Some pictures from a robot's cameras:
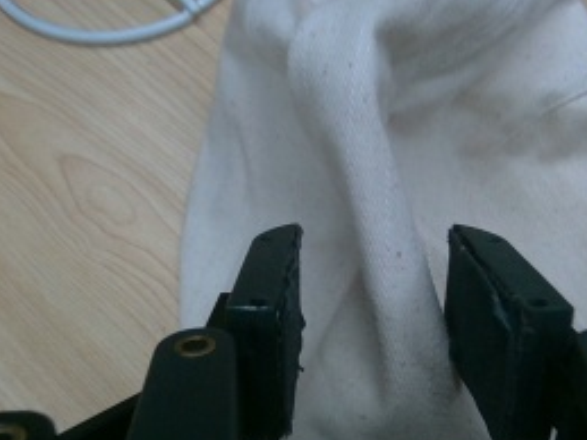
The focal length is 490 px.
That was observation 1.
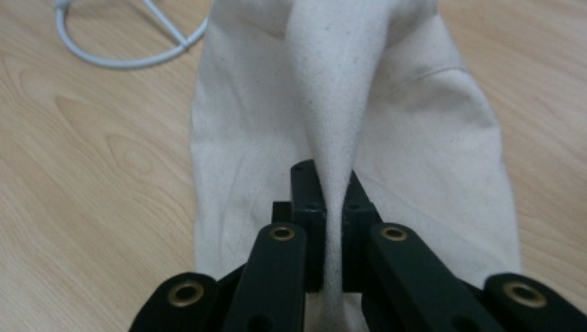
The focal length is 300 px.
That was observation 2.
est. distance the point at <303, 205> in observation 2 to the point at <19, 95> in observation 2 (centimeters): 25.9
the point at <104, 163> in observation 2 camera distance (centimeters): 20.4
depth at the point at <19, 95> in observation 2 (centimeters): 22.5
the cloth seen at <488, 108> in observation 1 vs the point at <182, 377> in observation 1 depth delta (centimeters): 12.5
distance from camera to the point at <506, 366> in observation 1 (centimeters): 7.4
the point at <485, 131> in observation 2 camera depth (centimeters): 19.4
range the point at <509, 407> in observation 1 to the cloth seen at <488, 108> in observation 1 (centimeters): 14.3
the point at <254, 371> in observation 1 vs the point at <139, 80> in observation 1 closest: point at <254, 371> in observation 1
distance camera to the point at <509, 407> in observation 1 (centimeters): 7.4
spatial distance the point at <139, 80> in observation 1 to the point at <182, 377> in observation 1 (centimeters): 19.7
